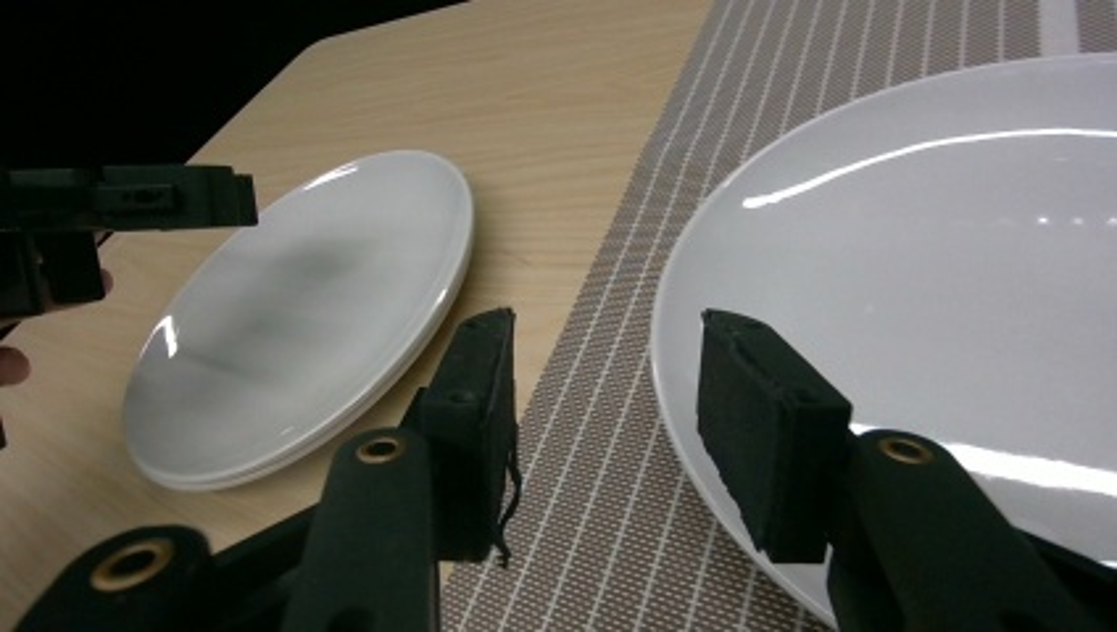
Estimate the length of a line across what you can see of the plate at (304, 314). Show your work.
True size ≈ 19.5 cm
Edges: (146, 475), (455, 166)
Size in pixels = √((455 - 146)² + (475 - 166)²) = 437 px
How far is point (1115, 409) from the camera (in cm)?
14.1
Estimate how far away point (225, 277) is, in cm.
33.6
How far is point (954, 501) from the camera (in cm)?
5.7
